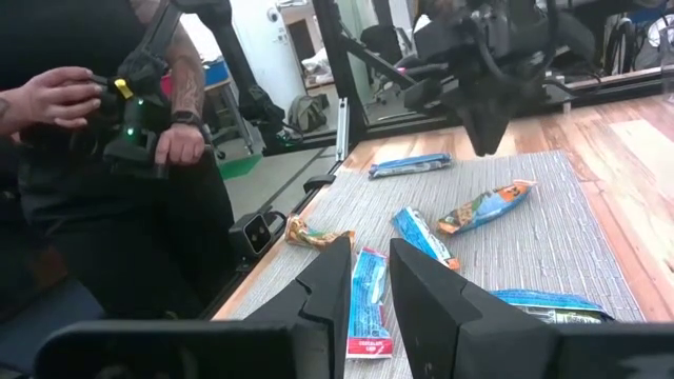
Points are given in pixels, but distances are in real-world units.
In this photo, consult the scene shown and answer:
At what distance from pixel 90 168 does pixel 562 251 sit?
0.71 m

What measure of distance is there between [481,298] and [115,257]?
30.10 inches

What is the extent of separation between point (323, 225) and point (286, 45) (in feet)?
11.69

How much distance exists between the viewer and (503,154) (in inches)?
20.99

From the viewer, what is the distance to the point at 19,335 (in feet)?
3.20

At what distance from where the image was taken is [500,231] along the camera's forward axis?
1.210ft

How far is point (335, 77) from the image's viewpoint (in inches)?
29.13

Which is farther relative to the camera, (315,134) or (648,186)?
(315,134)

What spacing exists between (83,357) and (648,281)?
14.08 inches

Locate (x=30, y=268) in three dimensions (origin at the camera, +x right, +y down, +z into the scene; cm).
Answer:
(-103.0, 26.0, 113.4)

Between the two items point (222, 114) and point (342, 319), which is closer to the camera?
point (342, 319)

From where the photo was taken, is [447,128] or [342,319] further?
[447,128]

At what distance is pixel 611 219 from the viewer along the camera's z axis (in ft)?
1.10

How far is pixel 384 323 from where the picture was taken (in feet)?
0.98

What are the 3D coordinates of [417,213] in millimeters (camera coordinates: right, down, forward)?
(98, 27, 423)

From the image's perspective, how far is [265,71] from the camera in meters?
3.59

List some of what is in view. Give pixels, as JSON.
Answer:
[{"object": "person", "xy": [96, 126]}]

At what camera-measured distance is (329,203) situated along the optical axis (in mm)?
549
